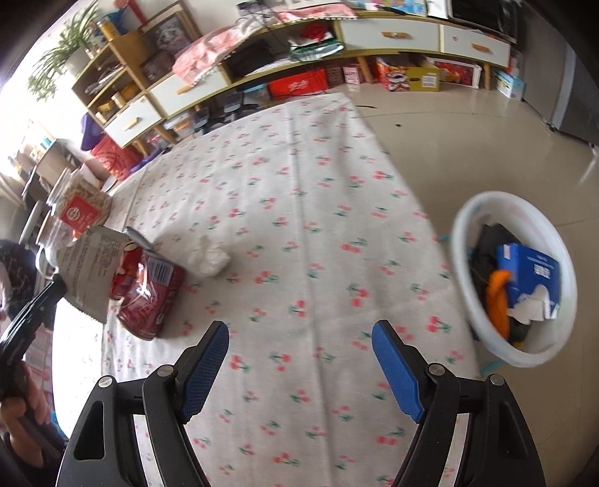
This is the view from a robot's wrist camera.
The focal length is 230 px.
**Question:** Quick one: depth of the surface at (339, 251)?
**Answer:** 0.187 m

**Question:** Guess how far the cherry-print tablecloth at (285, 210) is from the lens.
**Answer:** 0.219 m

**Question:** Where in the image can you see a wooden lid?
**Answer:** Not in the image

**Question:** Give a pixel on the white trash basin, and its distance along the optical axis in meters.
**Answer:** (464, 232), 0.171 m

